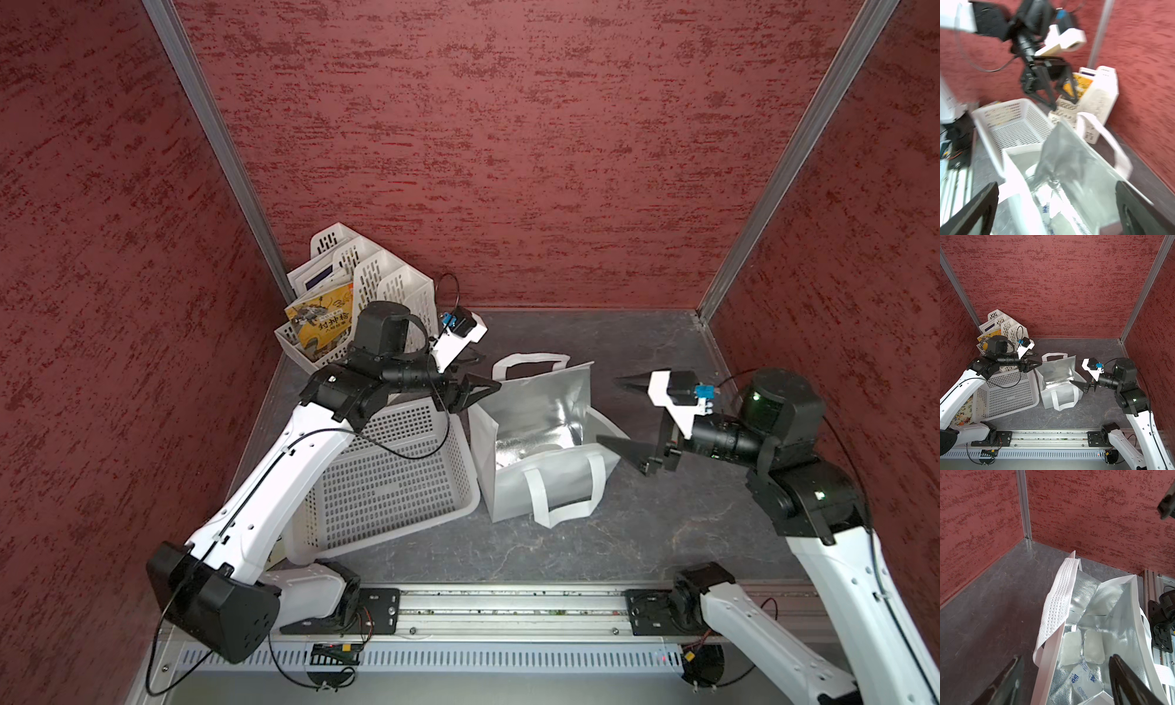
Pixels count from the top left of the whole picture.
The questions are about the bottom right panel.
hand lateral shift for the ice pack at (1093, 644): 8 cm to the right
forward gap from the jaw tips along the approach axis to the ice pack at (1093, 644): 22 cm
